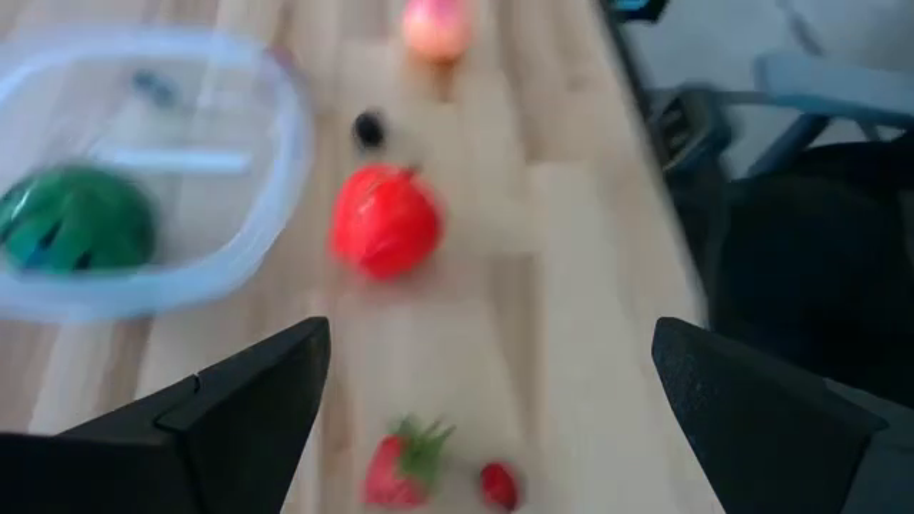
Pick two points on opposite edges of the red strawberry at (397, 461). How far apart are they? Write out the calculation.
Real size ≈ 2.9 cm
Opposite edges: (374, 453), (436, 474)
Apparent size = sqrt((436 - 374)^2 + (474 - 453)^2) = 65 px
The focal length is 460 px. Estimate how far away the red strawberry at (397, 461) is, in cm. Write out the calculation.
Distance = focal length * real size / apparent size = 460 * 2.9 / 65 = 20.5 cm
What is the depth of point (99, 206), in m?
0.206
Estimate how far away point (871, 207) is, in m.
0.310
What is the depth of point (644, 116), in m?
0.347
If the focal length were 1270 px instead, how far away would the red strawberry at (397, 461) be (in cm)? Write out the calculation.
Distance = focal length * real size / apparent size = 1270 * 2.9 / 65 = 56.7 cm
